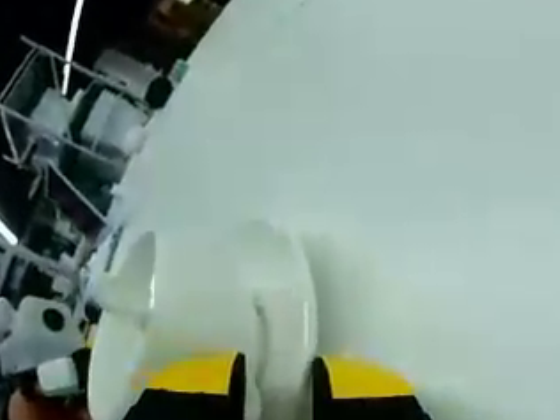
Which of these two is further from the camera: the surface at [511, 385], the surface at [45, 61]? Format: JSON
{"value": "surface at [45, 61]"}
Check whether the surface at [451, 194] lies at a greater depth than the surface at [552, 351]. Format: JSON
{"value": true}
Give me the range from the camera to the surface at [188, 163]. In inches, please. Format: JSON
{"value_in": 20.3}
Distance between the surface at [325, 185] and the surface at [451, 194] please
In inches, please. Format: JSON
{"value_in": 3.3}
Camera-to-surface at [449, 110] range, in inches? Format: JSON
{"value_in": 5.6}
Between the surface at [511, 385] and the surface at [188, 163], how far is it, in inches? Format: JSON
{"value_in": 19.3}
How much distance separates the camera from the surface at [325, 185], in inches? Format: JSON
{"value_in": 8.0}
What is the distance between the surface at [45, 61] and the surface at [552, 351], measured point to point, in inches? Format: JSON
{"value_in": 132.3}
